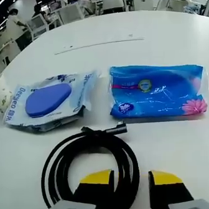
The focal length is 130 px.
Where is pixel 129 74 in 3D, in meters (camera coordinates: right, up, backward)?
(0.039, 0.050, -0.209)

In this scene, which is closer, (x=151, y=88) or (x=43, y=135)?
(x=151, y=88)

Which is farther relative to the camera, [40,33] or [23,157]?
[40,33]

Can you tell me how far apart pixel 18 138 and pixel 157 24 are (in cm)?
67.8

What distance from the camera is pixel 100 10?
2.08 m

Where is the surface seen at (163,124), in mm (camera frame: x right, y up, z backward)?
(89, -30, -181)

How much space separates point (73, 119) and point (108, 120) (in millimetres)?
59

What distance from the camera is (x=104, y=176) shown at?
0.09m

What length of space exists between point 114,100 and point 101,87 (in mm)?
74

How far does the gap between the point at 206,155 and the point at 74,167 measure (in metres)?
0.19

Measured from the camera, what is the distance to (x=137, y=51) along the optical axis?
341mm

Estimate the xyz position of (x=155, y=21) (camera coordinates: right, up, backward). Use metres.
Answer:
(0.237, 0.443, -0.552)

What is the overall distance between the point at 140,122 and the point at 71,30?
30.18 inches

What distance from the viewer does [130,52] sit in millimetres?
346

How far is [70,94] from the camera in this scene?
256mm

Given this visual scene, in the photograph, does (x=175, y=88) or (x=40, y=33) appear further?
(x=40, y=33)

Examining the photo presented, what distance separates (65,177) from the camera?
155 mm

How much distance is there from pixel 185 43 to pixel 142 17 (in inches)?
17.79

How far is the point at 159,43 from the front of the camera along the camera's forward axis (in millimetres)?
361

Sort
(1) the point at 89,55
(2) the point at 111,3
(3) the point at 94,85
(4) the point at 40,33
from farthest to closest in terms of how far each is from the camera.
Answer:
1. (4) the point at 40,33
2. (2) the point at 111,3
3. (1) the point at 89,55
4. (3) the point at 94,85

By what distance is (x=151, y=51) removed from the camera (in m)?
0.33

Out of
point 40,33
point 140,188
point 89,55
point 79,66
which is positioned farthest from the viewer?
point 40,33

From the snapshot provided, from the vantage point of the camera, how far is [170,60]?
28.7cm
